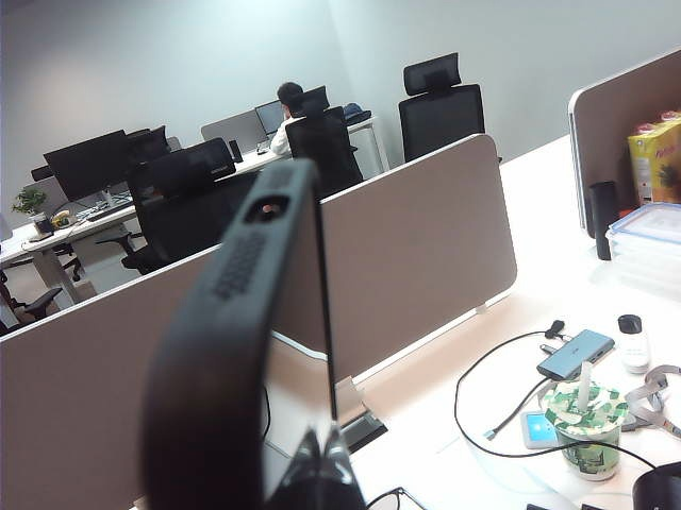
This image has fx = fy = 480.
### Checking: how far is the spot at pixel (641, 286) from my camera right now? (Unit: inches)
35.4 inches

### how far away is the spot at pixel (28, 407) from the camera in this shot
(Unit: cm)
64.9 centimeters

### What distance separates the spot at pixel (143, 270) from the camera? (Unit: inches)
123.9 inches

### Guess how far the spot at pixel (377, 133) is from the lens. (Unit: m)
4.686 meters

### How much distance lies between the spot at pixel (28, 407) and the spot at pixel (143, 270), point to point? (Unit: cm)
266.1 centimeters

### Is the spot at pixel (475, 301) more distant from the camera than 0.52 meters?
Yes

